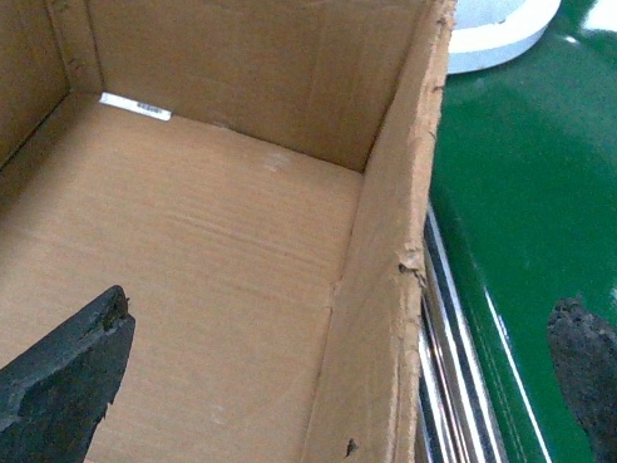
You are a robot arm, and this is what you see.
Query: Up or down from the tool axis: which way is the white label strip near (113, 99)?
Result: down
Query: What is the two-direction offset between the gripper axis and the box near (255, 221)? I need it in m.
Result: left by 0.046 m, down by 0.161 m
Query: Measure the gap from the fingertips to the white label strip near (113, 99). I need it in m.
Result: roughly 0.432 m
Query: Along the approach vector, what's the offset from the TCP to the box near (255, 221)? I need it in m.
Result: roughly 0.271 m
